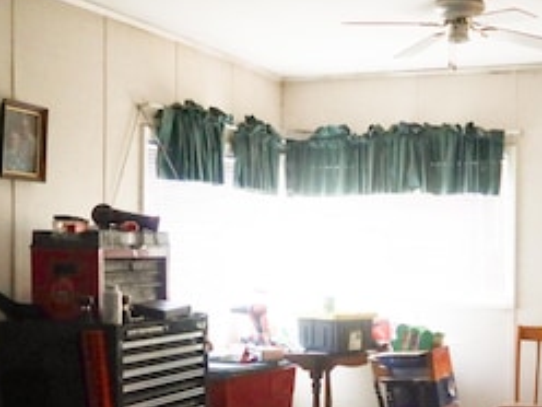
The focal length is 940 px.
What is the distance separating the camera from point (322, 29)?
184 inches

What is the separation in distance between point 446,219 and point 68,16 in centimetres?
250

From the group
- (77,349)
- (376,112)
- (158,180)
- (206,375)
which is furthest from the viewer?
(376,112)

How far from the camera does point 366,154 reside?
565cm

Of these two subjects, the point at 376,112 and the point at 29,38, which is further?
the point at 376,112

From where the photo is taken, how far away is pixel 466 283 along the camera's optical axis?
5.52 m

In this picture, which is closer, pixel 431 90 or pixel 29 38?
pixel 29 38

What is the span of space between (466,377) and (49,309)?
8.95 ft

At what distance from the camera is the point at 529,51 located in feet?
16.3

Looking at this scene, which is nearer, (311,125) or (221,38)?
(221,38)

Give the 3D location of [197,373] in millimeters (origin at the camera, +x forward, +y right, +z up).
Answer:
(4019, -311, -725)

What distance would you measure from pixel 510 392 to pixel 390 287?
38.3 inches

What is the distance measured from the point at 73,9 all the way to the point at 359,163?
2042mm

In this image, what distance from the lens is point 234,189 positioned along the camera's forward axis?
543 cm

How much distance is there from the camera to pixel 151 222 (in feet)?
13.2

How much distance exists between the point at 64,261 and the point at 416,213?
2628 millimetres

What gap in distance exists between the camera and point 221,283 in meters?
5.36

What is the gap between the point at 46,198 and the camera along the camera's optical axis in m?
4.07

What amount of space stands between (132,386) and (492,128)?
112 inches

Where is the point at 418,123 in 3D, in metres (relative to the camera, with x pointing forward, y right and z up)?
(5.61, 0.88, 0.48)

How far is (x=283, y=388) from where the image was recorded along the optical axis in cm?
461

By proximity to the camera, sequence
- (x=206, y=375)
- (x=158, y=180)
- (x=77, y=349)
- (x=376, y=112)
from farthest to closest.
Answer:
(x=376, y=112) > (x=158, y=180) > (x=206, y=375) > (x=77, y=349)

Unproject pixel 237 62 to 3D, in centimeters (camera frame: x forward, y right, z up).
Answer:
(549, -18, 79)
